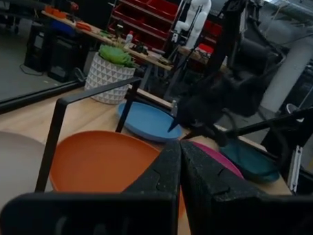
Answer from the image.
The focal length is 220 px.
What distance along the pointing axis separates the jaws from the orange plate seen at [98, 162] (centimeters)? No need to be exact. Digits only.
20

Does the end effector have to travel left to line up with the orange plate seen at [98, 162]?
yes

